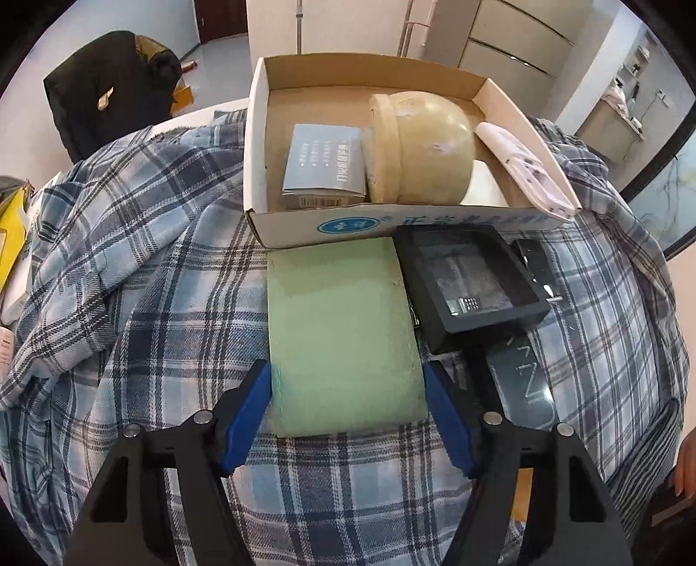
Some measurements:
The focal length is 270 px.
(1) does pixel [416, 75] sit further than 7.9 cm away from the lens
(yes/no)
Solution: yes
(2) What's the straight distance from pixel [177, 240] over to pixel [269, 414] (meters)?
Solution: I get 0.109 m.
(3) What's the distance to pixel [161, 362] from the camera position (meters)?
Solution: Approximately 0.117 m.
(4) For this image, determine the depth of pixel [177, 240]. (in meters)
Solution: It's 0.131 m away.
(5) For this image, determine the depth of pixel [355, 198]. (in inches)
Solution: Its depth is about 5.7 in.
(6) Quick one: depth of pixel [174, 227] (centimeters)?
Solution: Approximately 13.7 cm.
